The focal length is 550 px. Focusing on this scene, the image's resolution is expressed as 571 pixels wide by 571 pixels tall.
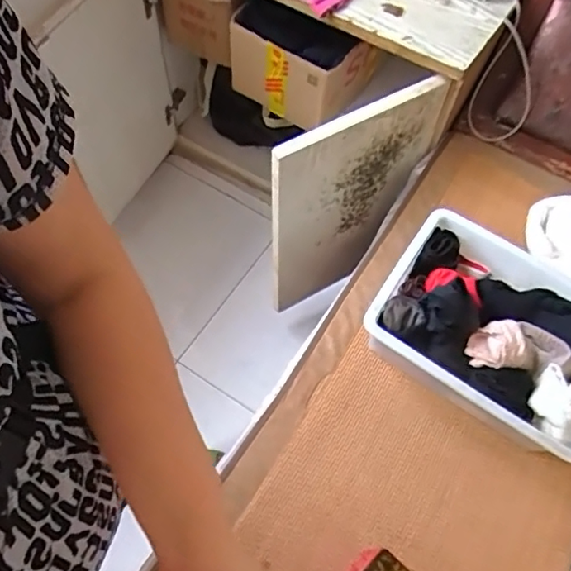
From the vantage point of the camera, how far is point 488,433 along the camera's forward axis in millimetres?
880

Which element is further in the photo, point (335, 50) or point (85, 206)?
point (335, 50)

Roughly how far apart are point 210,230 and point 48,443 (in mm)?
1350

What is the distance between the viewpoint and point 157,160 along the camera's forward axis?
1474 millimetres

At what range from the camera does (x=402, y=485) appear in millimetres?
841

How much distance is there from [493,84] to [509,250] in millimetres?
378

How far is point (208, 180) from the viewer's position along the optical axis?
162.4 cm

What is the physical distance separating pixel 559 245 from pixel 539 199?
115 mm

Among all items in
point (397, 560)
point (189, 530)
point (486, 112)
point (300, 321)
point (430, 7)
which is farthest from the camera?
point (300, 321)

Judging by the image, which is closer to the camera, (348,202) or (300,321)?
(348,202)

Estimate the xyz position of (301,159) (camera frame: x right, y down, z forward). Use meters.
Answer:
(0.026, -0.215, 0.935)

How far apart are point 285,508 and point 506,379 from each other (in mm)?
378

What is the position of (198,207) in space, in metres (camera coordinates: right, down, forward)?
(-0.265, -0.237, 1.660)

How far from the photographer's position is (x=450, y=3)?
99.8 cm

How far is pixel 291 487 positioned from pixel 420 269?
1.322 feet

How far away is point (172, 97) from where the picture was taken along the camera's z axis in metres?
1.498

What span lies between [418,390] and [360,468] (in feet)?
0.518

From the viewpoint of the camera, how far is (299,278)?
1.313m

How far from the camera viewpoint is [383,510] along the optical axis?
0.821 metres

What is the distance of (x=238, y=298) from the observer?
1412 mm

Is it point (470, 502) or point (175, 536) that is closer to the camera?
point (175, 536)

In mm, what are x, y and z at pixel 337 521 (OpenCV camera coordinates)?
(75, 345, 806)

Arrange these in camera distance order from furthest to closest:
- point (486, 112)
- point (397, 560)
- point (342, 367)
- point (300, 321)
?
point (300, 321) > point (486, 112) > point (342, 367) > point (397, 560)
